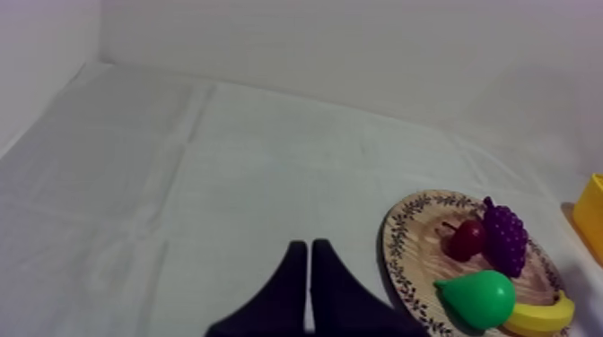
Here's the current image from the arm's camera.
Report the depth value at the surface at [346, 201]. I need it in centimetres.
about 45.8 cm
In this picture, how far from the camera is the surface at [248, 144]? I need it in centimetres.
about 50.6 cm
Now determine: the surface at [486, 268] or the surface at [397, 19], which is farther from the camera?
the surface at [397, 19]
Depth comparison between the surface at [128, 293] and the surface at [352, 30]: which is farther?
the surface at [352, 30]
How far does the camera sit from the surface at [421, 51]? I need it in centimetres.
about 64.9 cm
